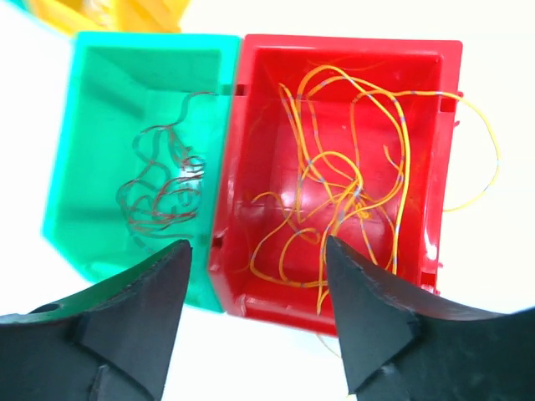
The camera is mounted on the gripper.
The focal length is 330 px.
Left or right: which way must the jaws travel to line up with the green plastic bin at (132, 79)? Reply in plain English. Left, no doubt.
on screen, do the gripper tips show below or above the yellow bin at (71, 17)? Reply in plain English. The gripper tips appear below the yellow bin at (71, 17) in the picture.
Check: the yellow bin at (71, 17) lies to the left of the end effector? yes
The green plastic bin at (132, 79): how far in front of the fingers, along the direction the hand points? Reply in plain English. 166 mm along the approach axis.
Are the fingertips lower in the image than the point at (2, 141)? Yes.
